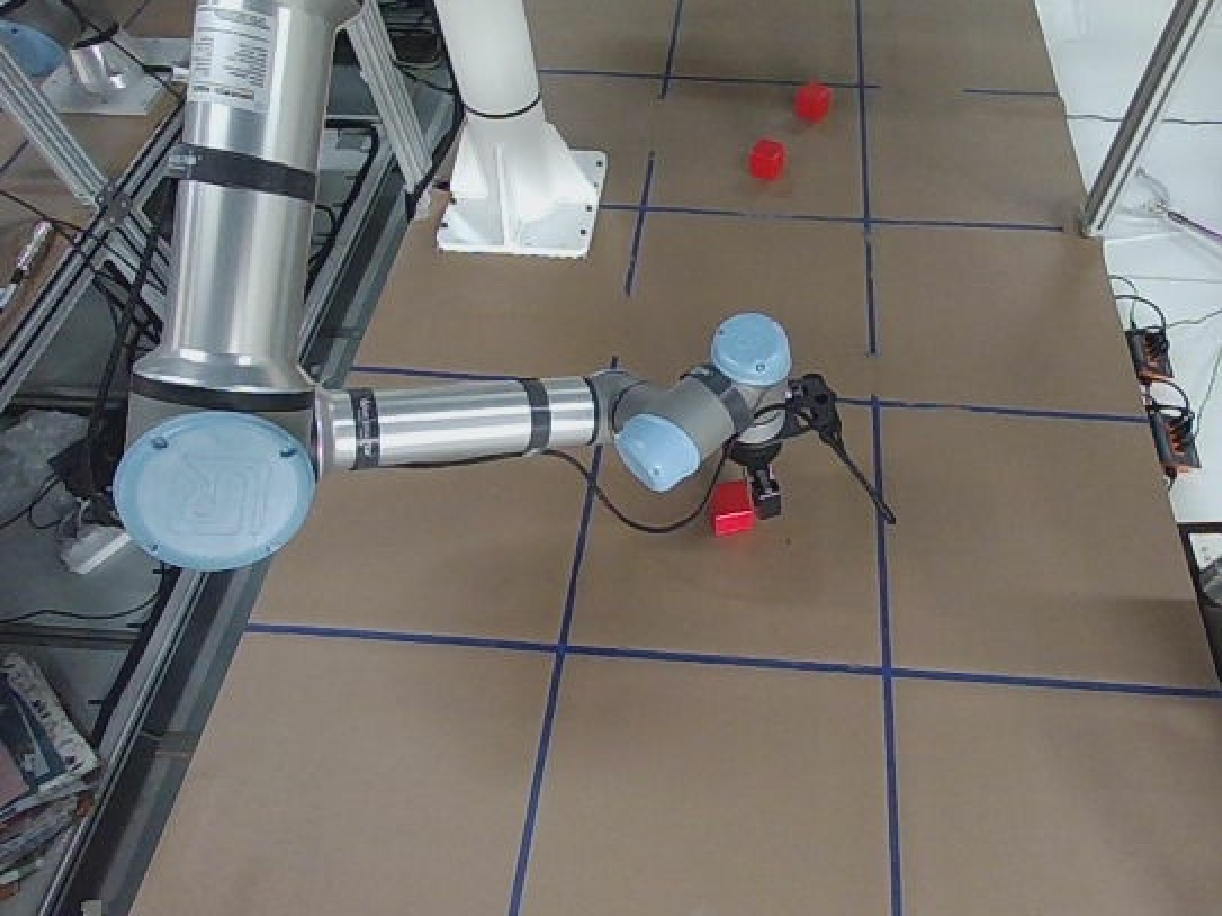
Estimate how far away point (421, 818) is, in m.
0.912
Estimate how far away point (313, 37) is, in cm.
56.2
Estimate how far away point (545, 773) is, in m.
0.940
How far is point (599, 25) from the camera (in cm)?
182.0
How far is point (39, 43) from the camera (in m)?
1.489
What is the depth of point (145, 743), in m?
1.752
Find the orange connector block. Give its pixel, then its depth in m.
(1148, 343), 1.386 m
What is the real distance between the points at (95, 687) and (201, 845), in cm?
109.9
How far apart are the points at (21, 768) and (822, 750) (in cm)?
150.3
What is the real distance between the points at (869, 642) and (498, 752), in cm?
45.9
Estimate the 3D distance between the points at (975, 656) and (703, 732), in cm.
34.4
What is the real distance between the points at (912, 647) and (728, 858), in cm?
32.7
